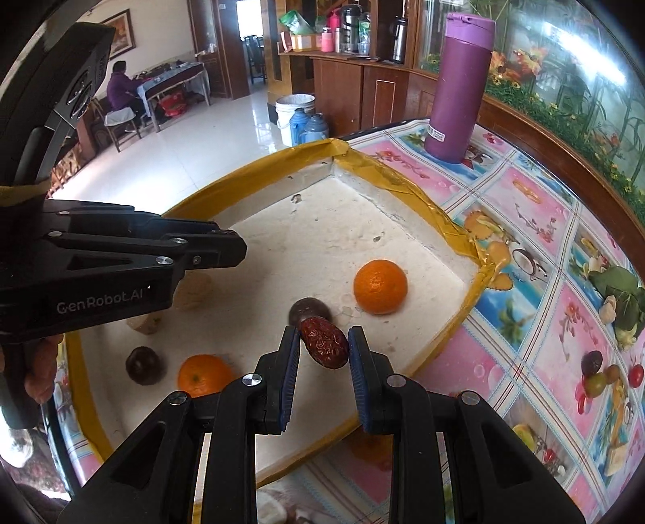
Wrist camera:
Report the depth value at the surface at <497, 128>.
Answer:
750 millimeters
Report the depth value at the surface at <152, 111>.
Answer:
2186 millimeters
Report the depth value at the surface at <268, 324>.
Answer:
164 millimeters
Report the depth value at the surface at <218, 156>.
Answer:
1773 millimeters
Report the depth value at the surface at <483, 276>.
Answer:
139 millimeters
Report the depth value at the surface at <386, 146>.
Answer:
293 millimeters
